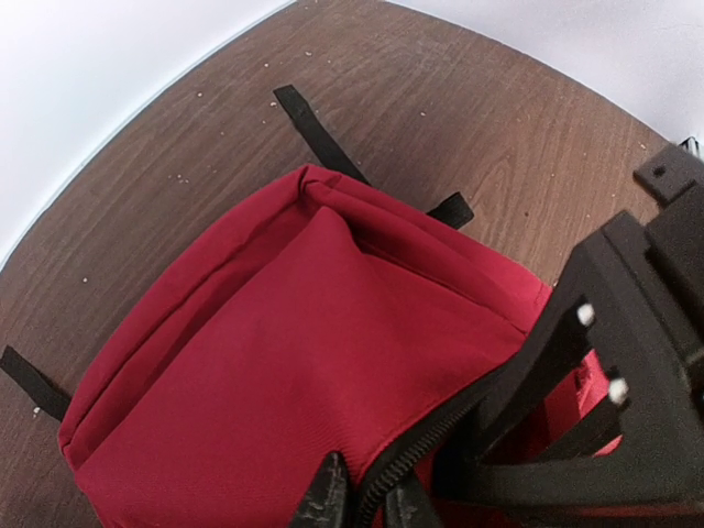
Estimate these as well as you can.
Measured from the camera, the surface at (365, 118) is 15.1 inches away.
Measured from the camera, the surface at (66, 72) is 11.2 inches away.
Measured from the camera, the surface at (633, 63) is 14.9 inches away.
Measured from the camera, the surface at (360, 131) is 14.8 inches away.
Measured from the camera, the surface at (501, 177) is 14.1 inches away.
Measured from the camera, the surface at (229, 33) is 18.0 inches away.
